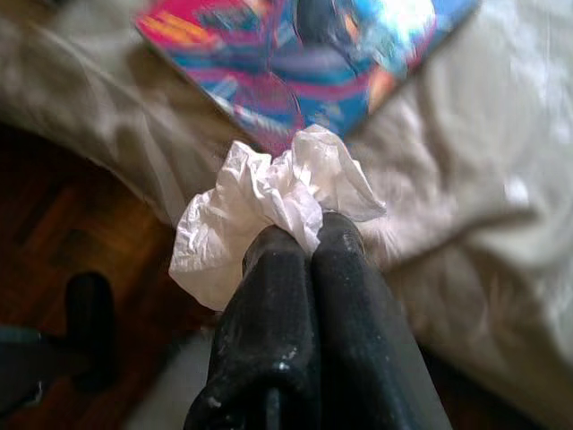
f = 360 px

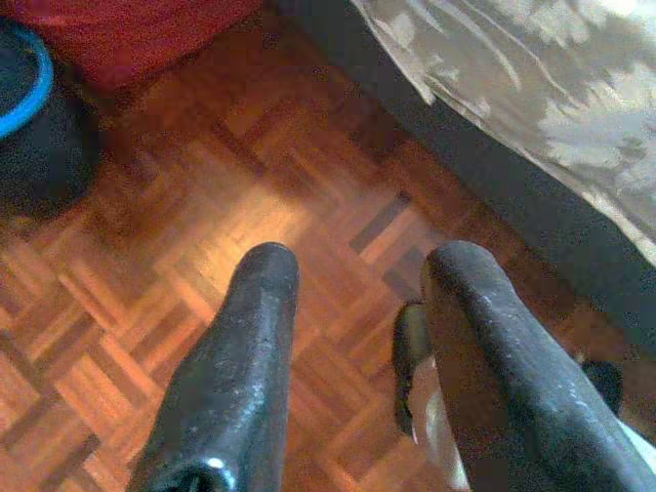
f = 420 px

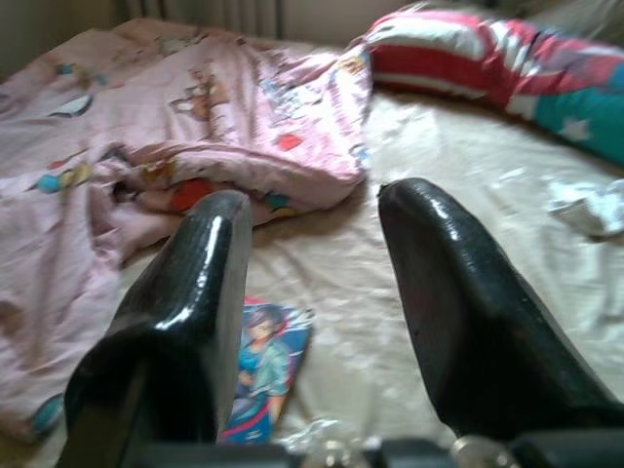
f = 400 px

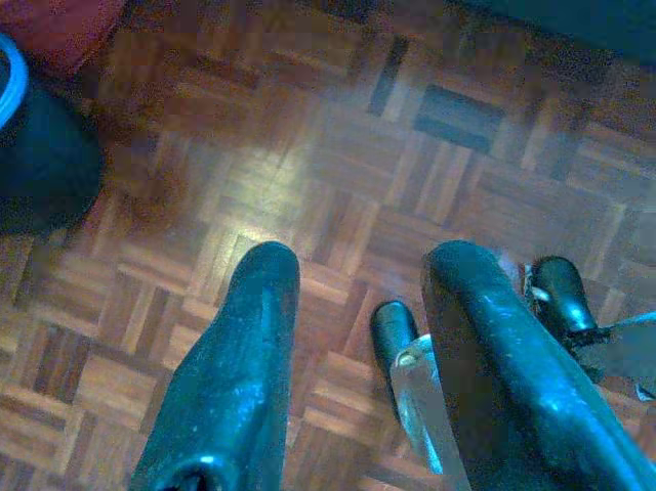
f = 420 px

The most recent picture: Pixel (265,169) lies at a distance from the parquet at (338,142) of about 12.2 cm.
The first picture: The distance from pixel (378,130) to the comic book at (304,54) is 6.2 cm.
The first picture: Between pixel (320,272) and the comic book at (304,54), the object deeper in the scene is the comic book at (304,54).
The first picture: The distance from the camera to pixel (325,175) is 10.4 cm.
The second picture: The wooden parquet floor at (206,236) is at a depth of 61.8 cm.
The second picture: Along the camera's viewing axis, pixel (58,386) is 60.1 cm out.
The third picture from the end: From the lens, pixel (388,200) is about 62.3 cm away.
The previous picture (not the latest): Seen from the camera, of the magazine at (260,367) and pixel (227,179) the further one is pixel (227,179).
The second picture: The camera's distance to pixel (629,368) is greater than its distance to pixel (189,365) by 54.7 cm.
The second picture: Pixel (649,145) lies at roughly 30.9 cm from the camera.
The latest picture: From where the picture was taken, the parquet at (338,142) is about 63.8 cm away.
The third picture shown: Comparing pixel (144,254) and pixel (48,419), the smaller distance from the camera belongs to pixel (48,419).
